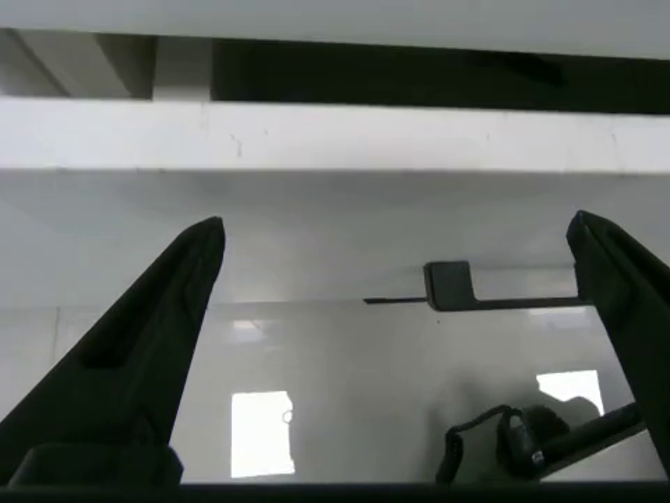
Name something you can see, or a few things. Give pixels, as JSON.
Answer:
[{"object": "handle", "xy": [448, 287]}]

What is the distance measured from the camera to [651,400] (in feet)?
0.303

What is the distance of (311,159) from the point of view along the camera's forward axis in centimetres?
13.5

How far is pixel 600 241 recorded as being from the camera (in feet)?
0.364

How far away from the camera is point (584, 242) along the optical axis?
4.66 inches

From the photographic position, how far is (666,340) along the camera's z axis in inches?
3.41

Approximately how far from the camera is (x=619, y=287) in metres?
0.103
